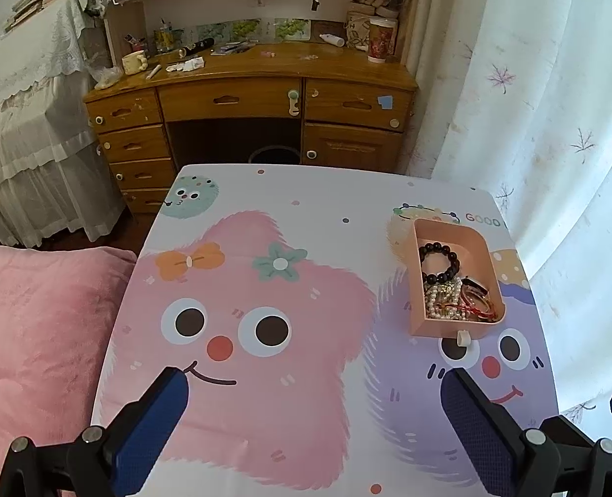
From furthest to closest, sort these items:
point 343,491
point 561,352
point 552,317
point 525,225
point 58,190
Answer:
point 58,190
point 525,225
point 552,317
point 561,352
point 343,491

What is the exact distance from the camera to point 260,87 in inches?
33.37

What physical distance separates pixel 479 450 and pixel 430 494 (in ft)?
0.949

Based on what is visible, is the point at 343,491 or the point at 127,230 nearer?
the point at 343,491

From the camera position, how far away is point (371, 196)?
1.771 feet

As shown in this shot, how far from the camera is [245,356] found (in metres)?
0.350

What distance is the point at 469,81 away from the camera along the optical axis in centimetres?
48.3

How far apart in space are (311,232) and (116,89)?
0.943 m

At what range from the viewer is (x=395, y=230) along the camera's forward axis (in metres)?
0.489

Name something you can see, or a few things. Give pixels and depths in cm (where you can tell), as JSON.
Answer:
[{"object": "pearl strand", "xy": [442, 302]}, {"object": "lace-covered cabinet", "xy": [17, 124]}, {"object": "wooden desk", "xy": [253, 98], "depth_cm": 88.3}, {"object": "cartoon-print table", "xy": [263, 420], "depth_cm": 30.1}, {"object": "black bead bracelet", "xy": [440, 261]}, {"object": "peach jewelry tray", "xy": [481, 246], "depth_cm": 43.2}]

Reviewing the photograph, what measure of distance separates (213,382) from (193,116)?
91.2 centimetres

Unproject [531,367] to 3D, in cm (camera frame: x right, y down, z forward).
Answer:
(33.9, 16.7, 33.6)

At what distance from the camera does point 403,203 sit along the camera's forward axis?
533mm

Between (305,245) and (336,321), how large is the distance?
0.131m

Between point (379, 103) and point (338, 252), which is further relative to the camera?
point (379, 103)

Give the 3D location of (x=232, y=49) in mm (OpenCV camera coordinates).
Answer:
(-284, -784, 971)

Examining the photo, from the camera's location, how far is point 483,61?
434mm

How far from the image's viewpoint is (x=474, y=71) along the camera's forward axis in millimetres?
462
